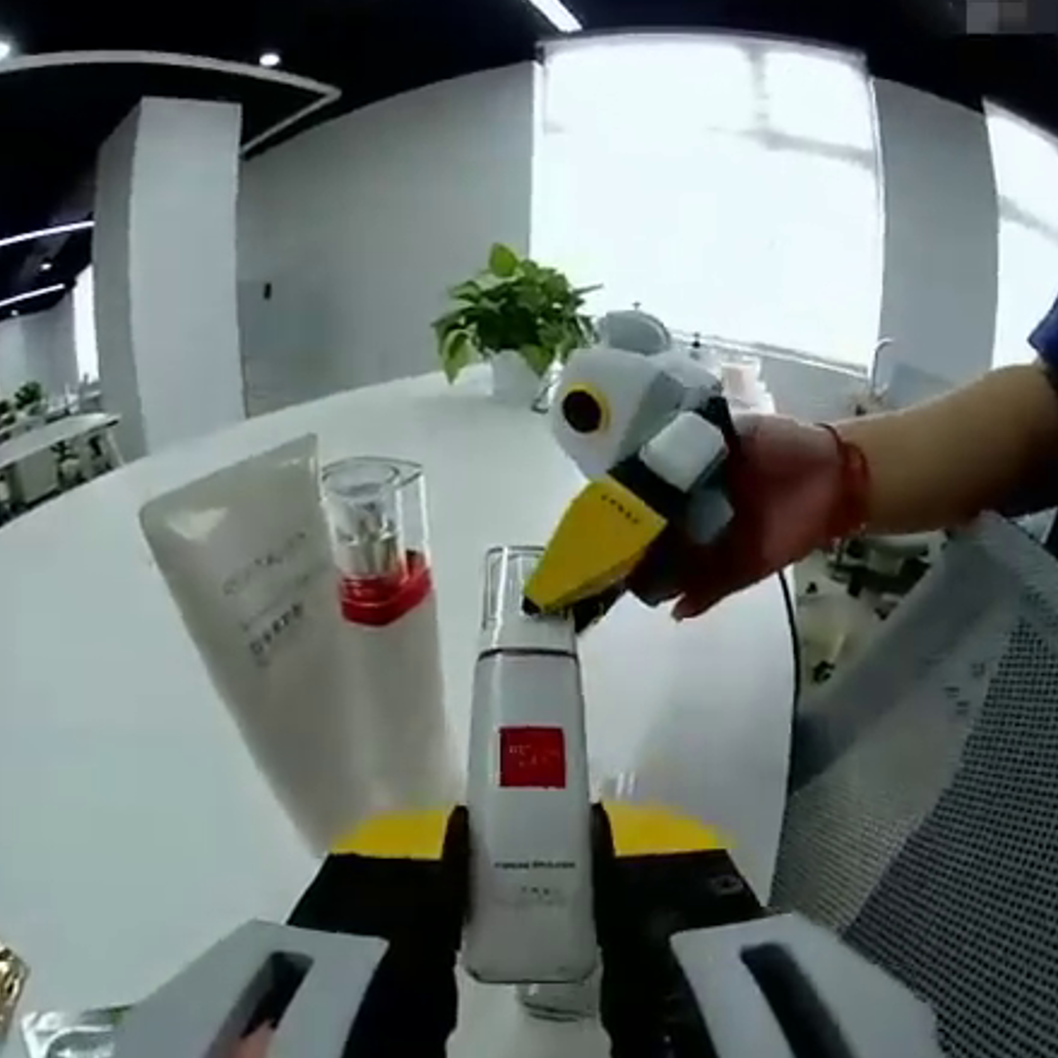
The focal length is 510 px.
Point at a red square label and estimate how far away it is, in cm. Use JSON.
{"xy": [532, 758], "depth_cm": 10.8}
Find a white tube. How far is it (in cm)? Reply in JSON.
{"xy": [263, 626], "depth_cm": 12.2}
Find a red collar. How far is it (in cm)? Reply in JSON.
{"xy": [376, 614], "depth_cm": 17.0}
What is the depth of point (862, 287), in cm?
162.2
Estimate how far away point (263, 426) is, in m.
1.004
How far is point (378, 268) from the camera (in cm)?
249.2
